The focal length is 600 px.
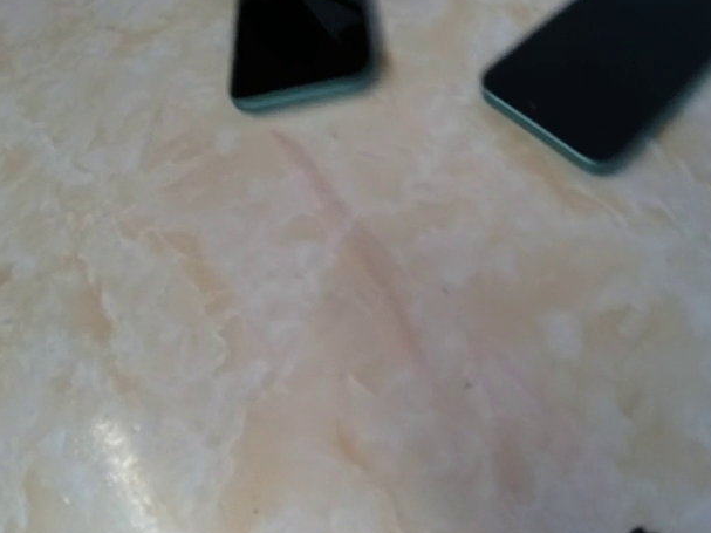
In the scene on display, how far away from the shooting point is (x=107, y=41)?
1.101 feet

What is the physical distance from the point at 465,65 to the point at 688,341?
6.09 inches

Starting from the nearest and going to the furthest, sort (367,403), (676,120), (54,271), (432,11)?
(367,403) < (676,120) < (54,271) < (432,11)

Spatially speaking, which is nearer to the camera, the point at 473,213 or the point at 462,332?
the point at 462,332

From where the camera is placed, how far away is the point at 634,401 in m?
0.188

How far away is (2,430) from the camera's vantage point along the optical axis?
0.233 metres

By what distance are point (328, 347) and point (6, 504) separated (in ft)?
0.498

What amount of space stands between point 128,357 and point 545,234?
6.84 inches

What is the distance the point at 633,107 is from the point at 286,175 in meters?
0.149

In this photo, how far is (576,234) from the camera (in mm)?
219

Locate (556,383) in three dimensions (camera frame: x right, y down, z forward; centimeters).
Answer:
(6.9, 4.0, 19.7)

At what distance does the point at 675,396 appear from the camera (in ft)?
0.610

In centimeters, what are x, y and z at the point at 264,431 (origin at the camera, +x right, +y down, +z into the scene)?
(-3.3, 6.0, 21.1)

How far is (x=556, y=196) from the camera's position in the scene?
228 millimetres

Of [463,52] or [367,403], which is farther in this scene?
[463,52]

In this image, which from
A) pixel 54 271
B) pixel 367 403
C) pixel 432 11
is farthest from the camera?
pixel 432 11

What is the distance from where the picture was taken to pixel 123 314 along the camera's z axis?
24.5 cm

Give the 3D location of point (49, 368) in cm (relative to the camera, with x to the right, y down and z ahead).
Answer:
(-13.4, 4.5, 24.2)

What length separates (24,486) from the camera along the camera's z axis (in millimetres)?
219

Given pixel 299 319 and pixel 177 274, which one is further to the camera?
pixel 177 274

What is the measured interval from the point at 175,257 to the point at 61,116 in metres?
0.135

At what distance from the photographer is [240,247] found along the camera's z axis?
0.813 feet

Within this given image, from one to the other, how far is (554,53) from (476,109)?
0.043 meters
